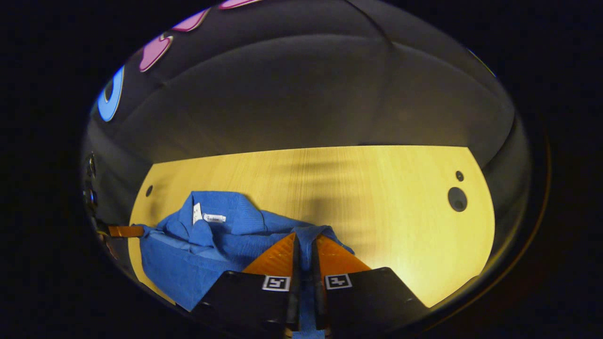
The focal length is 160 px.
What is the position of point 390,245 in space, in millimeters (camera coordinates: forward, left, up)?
(158, -120, -111)

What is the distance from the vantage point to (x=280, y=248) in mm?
111

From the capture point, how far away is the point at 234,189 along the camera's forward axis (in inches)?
10.95

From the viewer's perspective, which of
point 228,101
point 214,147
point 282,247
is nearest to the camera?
point 282,247

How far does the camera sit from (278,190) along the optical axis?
0.253 m

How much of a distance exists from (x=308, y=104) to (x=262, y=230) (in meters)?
0.221

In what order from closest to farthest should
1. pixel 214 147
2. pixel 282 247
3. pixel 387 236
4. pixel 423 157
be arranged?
pixel 282 247 < pixel 387 236 < pixel 423 157 < pixel 214 147

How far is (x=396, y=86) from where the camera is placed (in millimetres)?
147

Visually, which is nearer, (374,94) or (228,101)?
(374,94)

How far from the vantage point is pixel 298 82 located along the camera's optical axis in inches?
6.72

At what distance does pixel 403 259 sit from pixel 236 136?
383mm

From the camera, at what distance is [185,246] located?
18.0 cm

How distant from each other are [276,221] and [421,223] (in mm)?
220

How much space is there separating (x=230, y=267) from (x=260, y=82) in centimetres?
29.9

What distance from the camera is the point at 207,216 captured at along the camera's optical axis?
236 mm

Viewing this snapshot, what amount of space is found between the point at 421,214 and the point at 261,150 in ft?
1.112

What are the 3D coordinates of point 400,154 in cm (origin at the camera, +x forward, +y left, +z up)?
(24.6, -18.9, 4.0)

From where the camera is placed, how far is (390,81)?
0.469 ft

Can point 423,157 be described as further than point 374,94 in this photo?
Yes

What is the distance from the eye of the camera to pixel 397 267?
0.134 m

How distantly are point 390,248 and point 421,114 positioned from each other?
0.246m

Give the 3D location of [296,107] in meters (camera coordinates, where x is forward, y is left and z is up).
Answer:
(0.214, 0.010, 0.115)

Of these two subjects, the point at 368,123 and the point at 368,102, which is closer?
the point at 368,102
